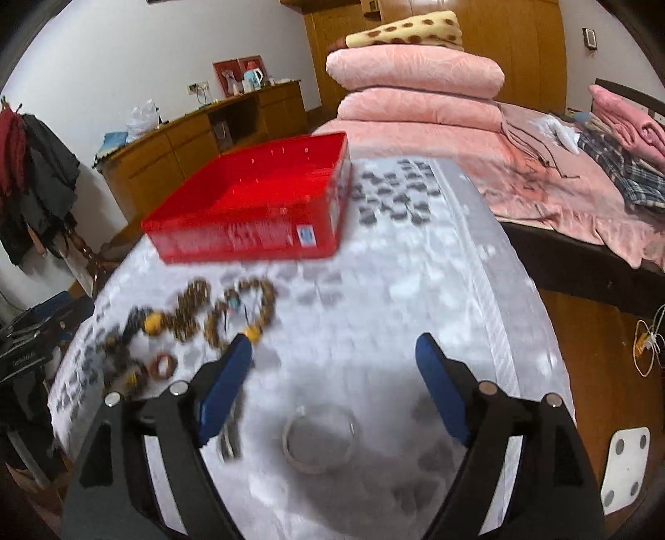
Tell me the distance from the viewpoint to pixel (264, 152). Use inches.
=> 15.7
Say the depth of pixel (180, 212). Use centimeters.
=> 33.0
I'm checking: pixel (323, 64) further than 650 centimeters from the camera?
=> no
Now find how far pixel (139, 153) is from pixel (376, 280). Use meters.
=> 1.682
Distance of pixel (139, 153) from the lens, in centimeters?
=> 109.6
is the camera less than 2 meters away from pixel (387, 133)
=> yes
